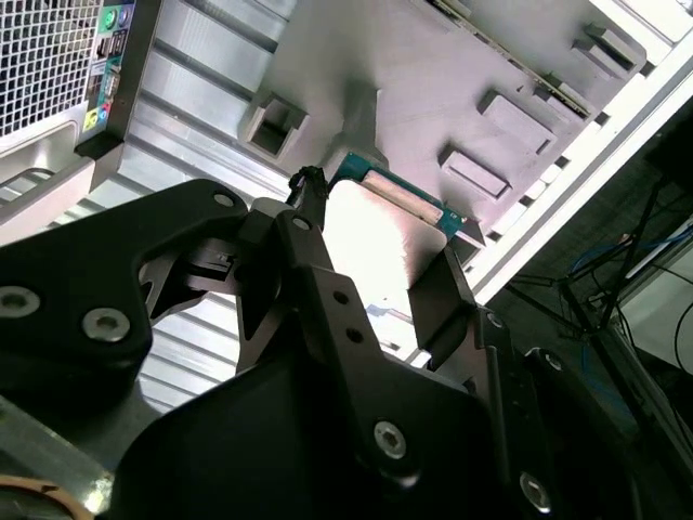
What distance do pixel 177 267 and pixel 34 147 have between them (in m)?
0.220

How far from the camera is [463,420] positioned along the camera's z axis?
0.271ft

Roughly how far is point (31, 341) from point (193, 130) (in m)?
0.312

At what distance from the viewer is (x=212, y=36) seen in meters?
0.299

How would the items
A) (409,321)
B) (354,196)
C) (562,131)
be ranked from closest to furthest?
1. (354,196)
2. (562,131)
3. (409,321)

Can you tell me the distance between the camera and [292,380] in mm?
74

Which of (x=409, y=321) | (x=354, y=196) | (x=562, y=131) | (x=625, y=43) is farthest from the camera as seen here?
(x=409, y=321)

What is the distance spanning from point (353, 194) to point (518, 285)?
1356 mm

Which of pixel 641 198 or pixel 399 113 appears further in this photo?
pixel 641 198

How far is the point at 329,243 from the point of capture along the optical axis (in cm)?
14.2

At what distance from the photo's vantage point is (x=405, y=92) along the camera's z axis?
30.6cm

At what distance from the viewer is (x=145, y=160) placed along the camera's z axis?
13.91 inches

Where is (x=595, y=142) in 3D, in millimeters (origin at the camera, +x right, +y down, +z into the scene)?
(190, -87, 324)

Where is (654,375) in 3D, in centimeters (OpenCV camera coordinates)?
(111.2, 42.7, 152.4)

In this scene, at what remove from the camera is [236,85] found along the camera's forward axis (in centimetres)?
31.7

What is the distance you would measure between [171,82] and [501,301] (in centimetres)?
133.1

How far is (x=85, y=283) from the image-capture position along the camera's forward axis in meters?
0.068

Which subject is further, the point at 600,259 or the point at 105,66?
the point at 600,259

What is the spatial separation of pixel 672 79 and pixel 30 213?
425 mm

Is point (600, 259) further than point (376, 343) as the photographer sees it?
Yes

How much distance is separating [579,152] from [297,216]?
0.978ft

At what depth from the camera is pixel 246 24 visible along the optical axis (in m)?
0.294

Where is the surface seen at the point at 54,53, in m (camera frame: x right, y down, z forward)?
(-0.153, -0.107, 0.223)
